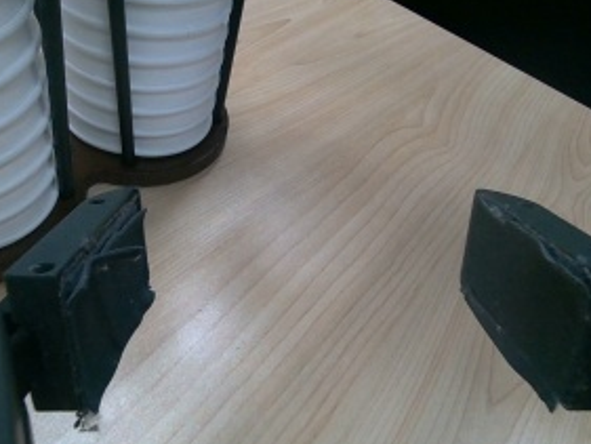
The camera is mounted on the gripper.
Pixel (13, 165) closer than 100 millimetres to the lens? No.
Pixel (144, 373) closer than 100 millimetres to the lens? No.
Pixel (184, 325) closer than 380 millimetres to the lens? Yes.
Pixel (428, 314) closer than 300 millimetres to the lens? Yes.
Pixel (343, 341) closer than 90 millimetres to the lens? No.
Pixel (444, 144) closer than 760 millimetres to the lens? Yes.
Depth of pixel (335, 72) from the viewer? Approximately 378 millimetres.
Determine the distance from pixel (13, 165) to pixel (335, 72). Straight line: 271 millimetres.
